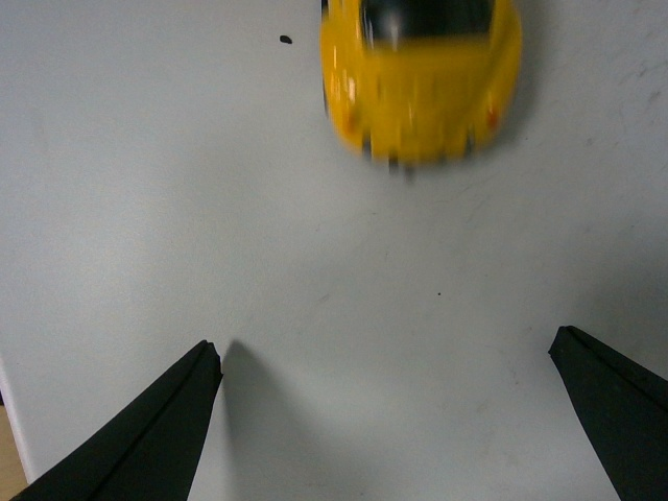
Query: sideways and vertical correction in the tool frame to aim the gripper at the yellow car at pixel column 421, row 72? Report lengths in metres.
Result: Go 0.010 metres right and 0.060 metres up.
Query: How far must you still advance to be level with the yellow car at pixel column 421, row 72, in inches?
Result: It's 0.7 inches.
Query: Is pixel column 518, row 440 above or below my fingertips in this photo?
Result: In the photo, pixel column 518, row 440 is below the fingertips.
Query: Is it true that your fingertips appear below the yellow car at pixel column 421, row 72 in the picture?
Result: Yes.
